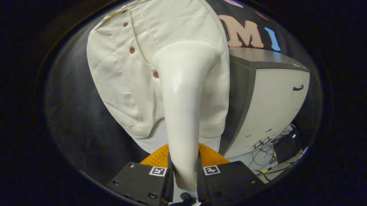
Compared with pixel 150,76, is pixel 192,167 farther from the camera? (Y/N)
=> N
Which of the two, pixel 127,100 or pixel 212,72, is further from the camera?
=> pixel 127,100
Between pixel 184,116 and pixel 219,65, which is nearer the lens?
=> pixel 184,116
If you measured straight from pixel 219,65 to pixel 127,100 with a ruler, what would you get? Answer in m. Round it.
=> around 0.24 m
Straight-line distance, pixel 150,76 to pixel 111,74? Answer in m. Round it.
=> around 0.12 m
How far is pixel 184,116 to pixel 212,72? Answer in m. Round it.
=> around 0.12 m
